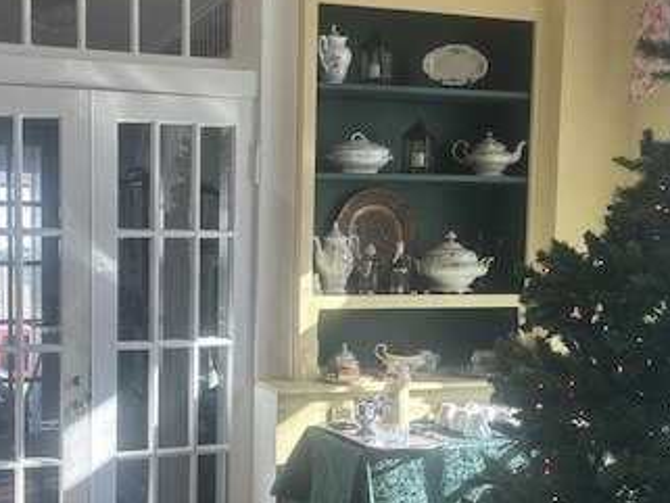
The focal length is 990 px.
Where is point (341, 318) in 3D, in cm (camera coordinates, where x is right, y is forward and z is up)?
(2, 407, -27)

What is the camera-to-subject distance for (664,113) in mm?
4078

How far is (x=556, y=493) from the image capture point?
6.21 ft

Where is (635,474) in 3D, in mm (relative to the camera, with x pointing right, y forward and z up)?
(520, 1795, -391)

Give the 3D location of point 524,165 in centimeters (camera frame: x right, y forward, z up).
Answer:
(76, 417, 34)

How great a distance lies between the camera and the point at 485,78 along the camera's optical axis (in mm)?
4279

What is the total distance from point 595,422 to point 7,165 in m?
2.32

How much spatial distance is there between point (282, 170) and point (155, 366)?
878mm

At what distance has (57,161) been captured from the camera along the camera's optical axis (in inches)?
136

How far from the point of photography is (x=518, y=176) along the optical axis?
13.7 ft

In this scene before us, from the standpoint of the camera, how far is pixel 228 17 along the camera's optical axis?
12.5 feet

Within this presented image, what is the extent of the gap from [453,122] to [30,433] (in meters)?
2.14

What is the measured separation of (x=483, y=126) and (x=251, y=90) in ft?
3.57

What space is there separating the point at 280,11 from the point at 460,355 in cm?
161

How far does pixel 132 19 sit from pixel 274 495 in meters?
1.80

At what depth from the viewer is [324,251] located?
12.6ft

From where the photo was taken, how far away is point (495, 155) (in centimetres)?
407

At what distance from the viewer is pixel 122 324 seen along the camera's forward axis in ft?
11.8
